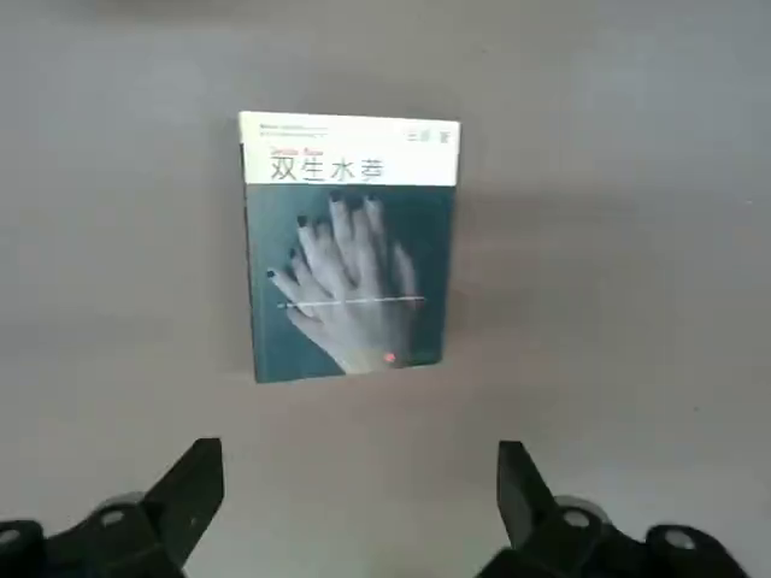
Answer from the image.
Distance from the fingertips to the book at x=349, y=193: 24.6 cm.
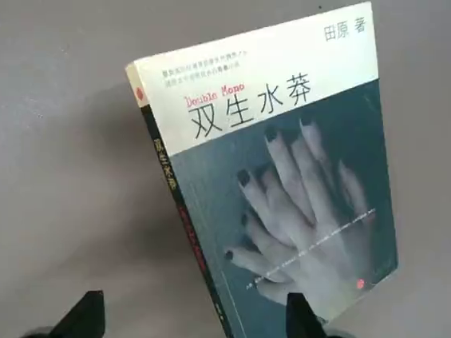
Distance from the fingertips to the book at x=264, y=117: 11.0 cm.
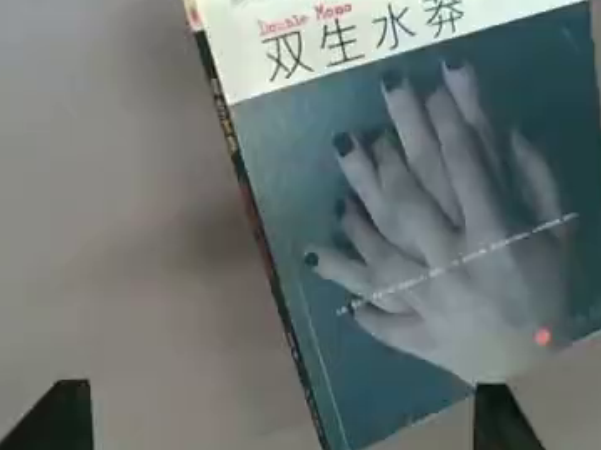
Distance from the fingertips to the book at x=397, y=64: 14.7 cm.
